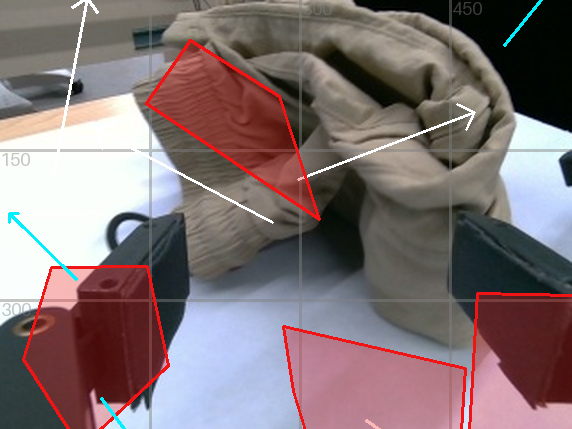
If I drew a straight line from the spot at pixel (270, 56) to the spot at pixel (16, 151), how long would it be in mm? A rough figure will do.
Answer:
249 millimeters.
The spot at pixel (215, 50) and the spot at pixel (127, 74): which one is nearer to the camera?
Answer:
The spot at pixel (215, 50).
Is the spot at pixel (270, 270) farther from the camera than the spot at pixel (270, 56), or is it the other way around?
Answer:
The spot at pixel (270, 270).
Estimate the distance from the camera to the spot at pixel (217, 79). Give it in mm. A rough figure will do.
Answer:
219 millimeters.
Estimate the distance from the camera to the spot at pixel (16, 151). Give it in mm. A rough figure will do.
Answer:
314 millimeters.
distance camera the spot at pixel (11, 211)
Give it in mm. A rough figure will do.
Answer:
257 millimeters.
